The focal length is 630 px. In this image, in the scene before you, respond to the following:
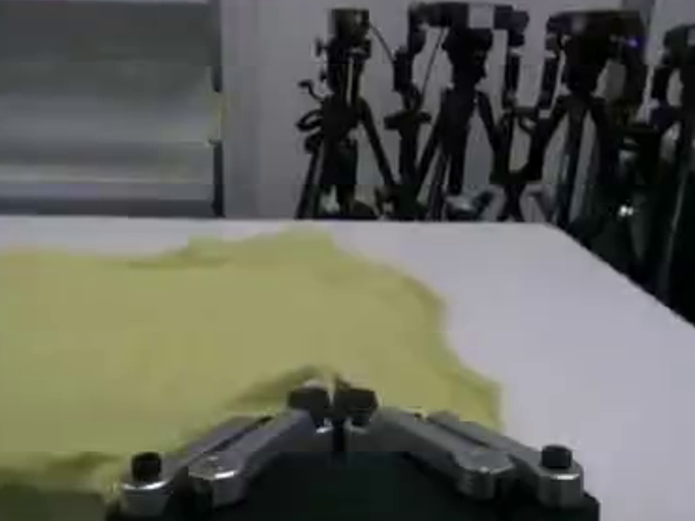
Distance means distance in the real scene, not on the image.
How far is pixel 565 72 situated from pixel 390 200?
0.473 meters

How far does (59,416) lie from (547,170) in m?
1.497

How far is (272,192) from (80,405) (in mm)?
1427

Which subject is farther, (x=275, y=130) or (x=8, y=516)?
(x=275, y=130)

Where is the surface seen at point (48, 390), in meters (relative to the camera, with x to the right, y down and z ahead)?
(-0.192, 0.083, 0.388)

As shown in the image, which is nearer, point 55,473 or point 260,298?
point 55,473

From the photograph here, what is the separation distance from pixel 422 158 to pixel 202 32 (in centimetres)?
60.8

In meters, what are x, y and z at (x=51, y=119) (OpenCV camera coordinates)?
(-0.732, -0.349, 1.506)

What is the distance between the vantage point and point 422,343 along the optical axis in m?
0.483

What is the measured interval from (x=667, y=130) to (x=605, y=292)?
1081 millimetres

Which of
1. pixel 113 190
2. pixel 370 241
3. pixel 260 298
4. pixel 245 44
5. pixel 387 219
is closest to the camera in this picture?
pixel 260 298

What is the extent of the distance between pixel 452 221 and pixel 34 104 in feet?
3.445

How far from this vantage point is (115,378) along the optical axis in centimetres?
40.6

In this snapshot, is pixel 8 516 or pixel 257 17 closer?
pixel 8 516

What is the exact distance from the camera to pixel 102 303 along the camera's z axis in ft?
1.683

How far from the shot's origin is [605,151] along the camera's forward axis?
4.306 feet

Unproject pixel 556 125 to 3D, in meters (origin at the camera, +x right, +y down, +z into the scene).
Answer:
(0.480, -0.312, 1.465)

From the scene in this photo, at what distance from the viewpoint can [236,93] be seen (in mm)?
1574

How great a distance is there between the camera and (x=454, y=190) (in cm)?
145.0

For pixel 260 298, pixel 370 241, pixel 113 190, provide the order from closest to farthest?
1. pixel 260 298
2. pixel 370 241
3. pixel 113 190

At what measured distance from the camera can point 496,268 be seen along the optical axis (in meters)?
0.657

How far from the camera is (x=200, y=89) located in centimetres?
152.4

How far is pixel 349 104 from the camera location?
3.931 ft
